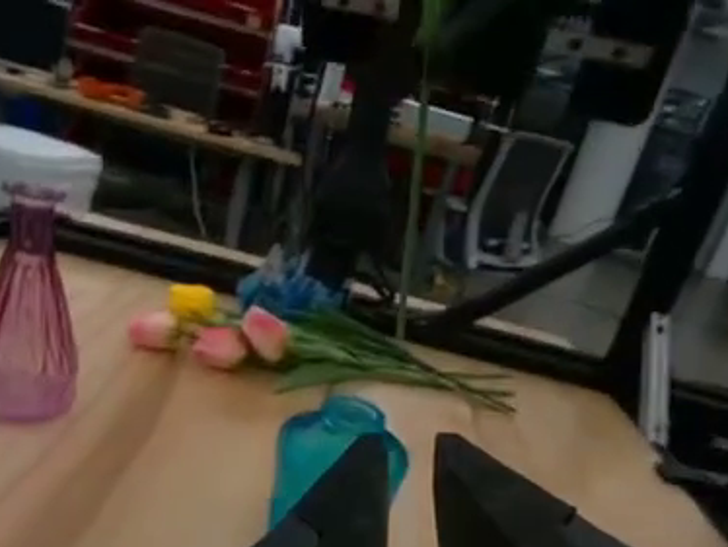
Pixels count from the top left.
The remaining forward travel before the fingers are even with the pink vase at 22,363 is 27 cm.
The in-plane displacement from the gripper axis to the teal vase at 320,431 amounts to 3 cm to the left and 9 cm down.
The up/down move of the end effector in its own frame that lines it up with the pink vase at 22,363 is 8 cm down.
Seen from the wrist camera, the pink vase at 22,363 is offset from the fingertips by 22 cm to the left.
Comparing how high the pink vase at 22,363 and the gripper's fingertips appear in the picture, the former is higher.
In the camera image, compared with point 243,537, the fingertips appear higher.
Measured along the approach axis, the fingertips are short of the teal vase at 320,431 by 19 cm.
